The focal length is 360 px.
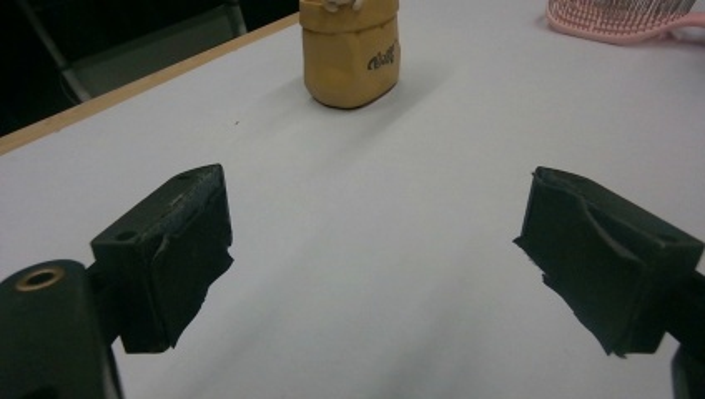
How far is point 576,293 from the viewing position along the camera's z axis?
81 millimetres

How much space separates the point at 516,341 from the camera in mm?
145

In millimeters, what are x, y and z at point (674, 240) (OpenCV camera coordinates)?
(56, 7, 63)

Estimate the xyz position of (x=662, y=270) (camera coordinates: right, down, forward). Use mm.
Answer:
(55, 12, 63)

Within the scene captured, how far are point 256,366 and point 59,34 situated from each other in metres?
1.69

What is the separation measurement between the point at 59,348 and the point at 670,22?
0.46m

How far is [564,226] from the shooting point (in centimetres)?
8.3

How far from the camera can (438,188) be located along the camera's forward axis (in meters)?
0.22

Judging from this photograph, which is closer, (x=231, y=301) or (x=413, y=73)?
(x=231, y=301)

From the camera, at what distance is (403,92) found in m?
0.31

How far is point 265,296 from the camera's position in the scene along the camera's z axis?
0.569 feet

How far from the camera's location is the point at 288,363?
148 mm

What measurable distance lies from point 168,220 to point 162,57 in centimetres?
183.6

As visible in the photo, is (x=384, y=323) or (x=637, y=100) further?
(x=637, y=100)

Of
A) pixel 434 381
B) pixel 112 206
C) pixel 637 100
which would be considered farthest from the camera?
pixel 637 100

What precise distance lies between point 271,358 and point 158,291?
0.10 metres

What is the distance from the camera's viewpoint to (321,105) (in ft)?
1.01

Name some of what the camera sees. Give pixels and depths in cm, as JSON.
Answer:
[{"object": "tan container", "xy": [350, 52], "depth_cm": 26.4}]
